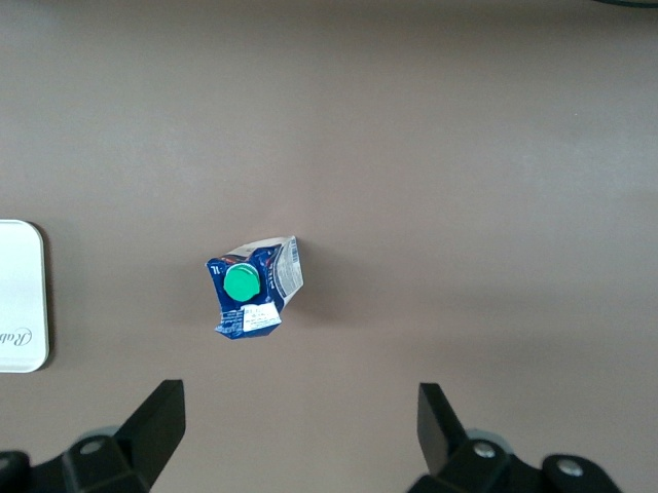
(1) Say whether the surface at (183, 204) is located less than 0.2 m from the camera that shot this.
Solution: no
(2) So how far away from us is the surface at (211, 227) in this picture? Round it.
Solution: In this image, the depth of the surface at (211, 227) is roughly 0.55 m.
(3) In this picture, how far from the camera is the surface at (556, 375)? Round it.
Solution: The surface at (556, 375) is at a depth of 0.56 m.
